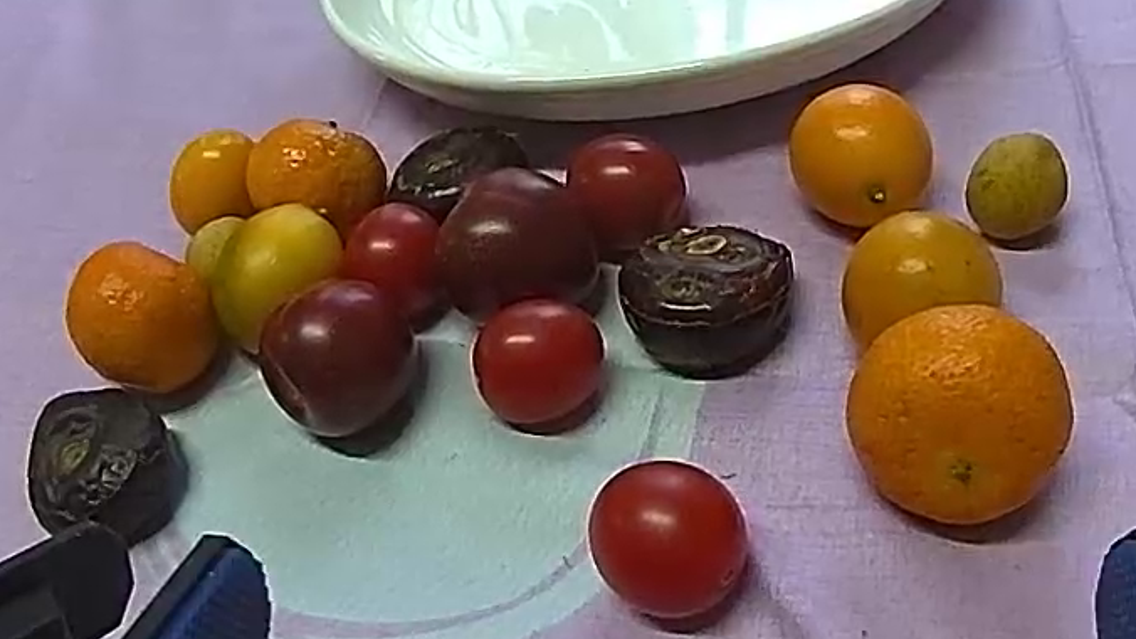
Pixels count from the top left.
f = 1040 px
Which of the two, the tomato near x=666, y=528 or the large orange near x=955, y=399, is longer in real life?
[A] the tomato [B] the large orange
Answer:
[B] the large orange
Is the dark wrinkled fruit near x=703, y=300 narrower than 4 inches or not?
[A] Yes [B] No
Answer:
[A] Yes
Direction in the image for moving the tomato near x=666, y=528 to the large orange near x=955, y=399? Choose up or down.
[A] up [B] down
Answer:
[A] up
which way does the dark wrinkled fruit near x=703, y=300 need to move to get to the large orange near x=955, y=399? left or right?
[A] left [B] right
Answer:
[B] right
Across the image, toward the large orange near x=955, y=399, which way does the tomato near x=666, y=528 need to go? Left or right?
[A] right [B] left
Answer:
[A] right
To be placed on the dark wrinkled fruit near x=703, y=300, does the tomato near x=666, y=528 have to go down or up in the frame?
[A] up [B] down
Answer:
[A] up
